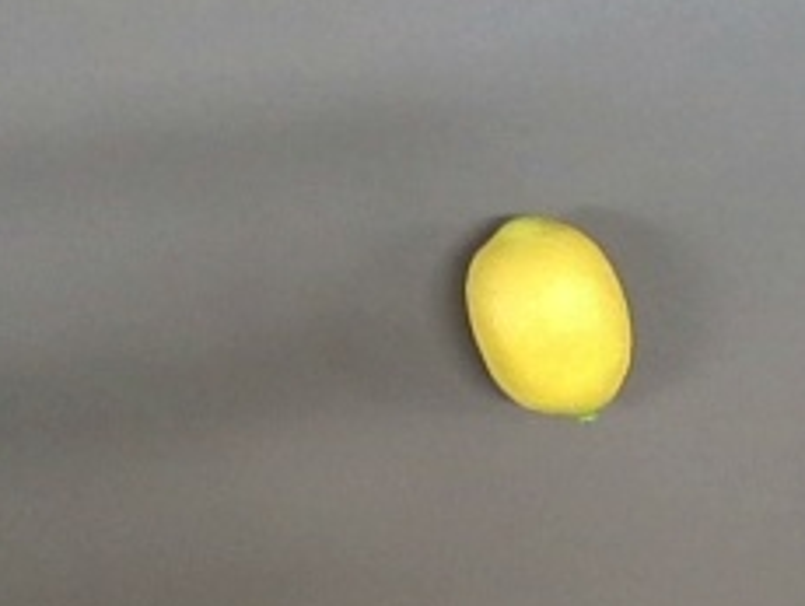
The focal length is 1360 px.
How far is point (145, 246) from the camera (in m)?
0.592
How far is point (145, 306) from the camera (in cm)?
59.7
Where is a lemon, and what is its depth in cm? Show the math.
Pixel: (547, 310)
Edges: (549, 218), (549, 411)
Size in the image = 411 - 218 = 193 px
True size ≈ 7.8 cm
Distance from the camera = focal length · true size / size in the image = 1360 · 7.8 / 193 = 55.0 cm
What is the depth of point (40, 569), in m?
0.623
